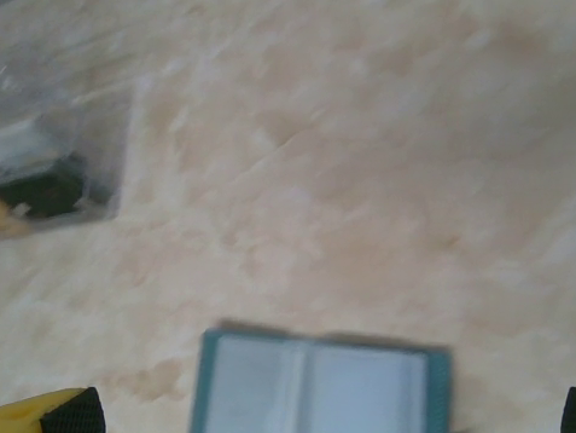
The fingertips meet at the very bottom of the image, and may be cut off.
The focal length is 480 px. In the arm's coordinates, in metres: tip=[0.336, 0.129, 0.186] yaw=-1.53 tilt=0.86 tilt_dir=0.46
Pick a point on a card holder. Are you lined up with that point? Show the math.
Card holder: pixel (310, 427)
Where the gripper would land, going straight down: (480, 394)
Offset right in the picture ≈ -0.094 m
Offset up in the picture ≈ -0.017 m
Picture right, in the arm's axes = (cos(yaw), sin(yaw)) = (cos(-1.53), sin(-1.53)) = (0.041, -0.999)
Picture up, in the arm's axes = (-sin(yaw), cos(yaw)) = (0.999, 0.041)
Move = offset right × picture right + offset up × picture up = -0.094 × (0.041, -0.999) + (-0.017) × (0.999, 0.041) = (-0.021, 0.093) m
New position = tip + move = (0.336, 0.129) + (-0.021, 0.093) = (0.315, 0.222) m
Distance to move = √((-0.021)² + 0.093²) = 0.095 m
Lined up (within 0.02 m)? 0.095 ≥ 0.02, so no
